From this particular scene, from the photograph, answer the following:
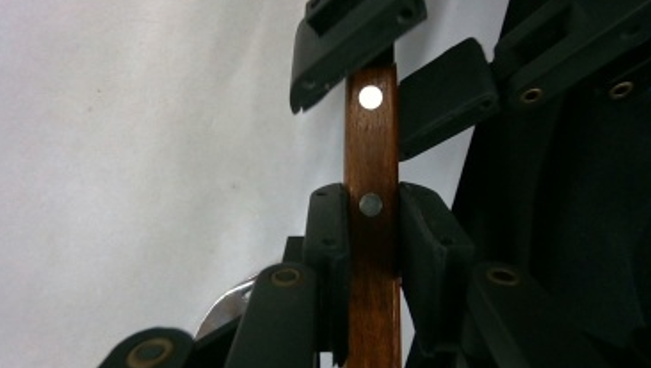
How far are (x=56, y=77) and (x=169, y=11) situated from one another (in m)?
0.045

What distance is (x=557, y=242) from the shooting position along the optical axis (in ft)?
0.685

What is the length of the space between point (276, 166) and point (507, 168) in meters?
0.115

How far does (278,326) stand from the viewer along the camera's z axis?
0.055 meters

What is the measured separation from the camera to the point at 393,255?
8.8 cm

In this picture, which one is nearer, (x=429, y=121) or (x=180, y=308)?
(x=429, y=121)

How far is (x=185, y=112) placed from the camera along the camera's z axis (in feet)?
0.473

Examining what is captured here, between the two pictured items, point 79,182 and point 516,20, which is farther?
point 516,20

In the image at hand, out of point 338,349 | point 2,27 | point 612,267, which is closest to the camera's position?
point 338,349

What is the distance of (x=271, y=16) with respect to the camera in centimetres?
14.8

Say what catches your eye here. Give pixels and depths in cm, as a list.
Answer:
- brown wooden handle (372, 242): 8.8 cm

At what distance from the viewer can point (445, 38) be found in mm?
160

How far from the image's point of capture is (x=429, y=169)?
0.527ft

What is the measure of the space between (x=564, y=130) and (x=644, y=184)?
2.11 inches

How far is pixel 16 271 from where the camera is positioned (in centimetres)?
13.7

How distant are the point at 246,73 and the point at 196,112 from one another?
2.4 cm

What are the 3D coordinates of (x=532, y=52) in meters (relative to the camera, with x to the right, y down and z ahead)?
(0.056, -0.036, 0.102)

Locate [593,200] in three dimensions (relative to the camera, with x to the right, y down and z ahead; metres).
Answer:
(0.147, 0.009, 0.205)
